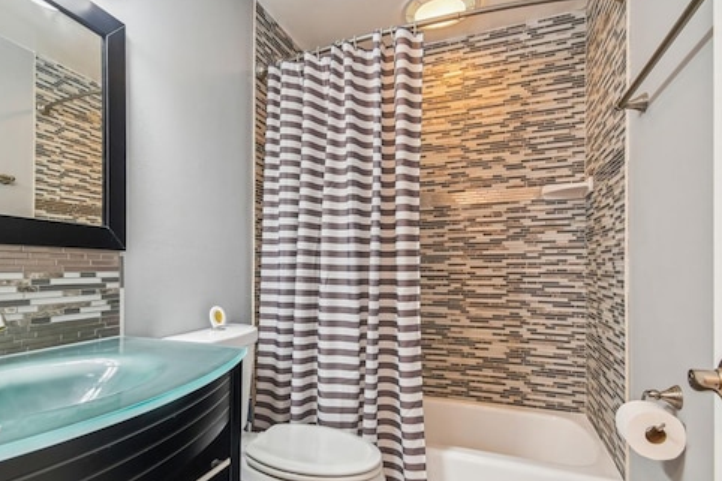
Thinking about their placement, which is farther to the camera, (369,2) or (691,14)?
(369,2)

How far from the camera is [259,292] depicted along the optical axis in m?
2.02

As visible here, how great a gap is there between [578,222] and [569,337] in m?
0.59

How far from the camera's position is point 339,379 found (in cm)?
178

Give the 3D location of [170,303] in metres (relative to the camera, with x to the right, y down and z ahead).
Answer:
(-0.71, 0.23, 1.49)

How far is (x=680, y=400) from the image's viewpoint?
1.09 meters

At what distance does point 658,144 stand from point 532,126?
1.11 metres

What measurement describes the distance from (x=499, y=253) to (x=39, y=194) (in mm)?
2114

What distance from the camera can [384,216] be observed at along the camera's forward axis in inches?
71.2

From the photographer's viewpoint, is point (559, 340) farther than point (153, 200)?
Yes

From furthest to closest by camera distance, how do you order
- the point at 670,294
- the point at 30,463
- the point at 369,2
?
1. the point at 369,2
2. the point at 670,294
3. the point at 30,463

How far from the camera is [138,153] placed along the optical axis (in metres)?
1.38

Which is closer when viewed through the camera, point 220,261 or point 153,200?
point 153,200

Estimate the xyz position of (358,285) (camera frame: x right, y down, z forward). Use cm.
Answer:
(-2, 19, 180)

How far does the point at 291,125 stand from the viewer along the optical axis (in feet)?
6.44

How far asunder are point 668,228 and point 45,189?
170 centimetres

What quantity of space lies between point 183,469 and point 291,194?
1.29 metres

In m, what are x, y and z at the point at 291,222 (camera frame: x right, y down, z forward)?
(-0.33, -0.08, 1.91)

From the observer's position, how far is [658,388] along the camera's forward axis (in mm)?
1300

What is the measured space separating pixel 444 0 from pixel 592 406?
6.82ft

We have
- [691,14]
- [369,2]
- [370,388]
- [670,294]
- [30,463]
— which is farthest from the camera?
[369,2]

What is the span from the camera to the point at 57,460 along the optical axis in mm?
541

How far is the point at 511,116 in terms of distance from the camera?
2418mm
